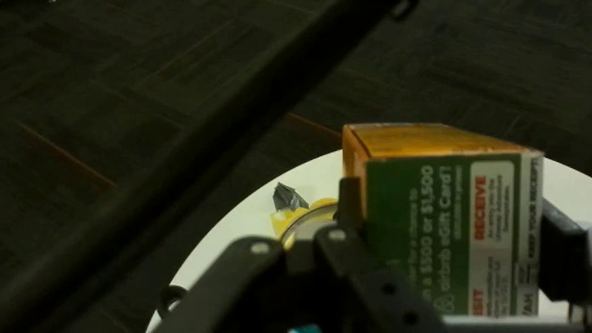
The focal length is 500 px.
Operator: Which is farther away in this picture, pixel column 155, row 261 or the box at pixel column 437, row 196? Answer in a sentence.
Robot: Between the box at pixel column 437, row 196 and pixel column 155, row 261, the one that lies farther from the camera is pixel column 155, row 261.
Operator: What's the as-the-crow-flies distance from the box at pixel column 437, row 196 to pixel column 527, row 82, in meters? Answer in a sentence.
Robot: The distance separating the box at pixel column 437, row 196 and pixel column 527, row 82 is roughly 1.93 meters.
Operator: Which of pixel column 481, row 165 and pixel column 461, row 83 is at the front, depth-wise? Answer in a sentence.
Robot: In this photo, of pixel column 481, row 165 and pixel column 461, row 83, the one closer to the camera is pixel column 481, row 165.
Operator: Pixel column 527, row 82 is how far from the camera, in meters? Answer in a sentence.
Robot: In camera coordinates, pixel column 527, row 82 has a depth of 1.83 meters.
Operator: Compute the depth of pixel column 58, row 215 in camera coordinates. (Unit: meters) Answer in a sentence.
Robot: The depth of pixel column 58, row 215 is 1.74 meters.
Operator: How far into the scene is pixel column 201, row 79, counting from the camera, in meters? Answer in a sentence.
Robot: From the viewpoint of this photo, pixel column 201, row 79 is 2.15 meters away.
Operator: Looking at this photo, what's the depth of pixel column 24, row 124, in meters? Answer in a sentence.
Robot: The camera sees pixel column 24, row 124 at a depth of 2.11 meters.
